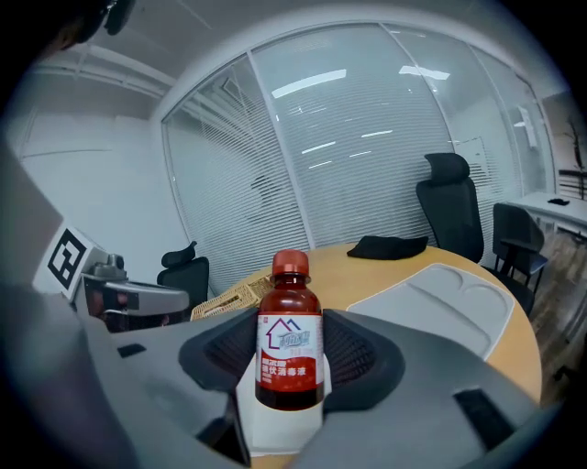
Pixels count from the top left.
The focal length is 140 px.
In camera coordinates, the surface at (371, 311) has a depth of 0.198 meters.
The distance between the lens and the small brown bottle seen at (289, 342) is 0.072 meters.
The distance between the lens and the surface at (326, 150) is 0.678 meters.
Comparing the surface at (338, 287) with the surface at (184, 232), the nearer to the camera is the surface at (338, 287).
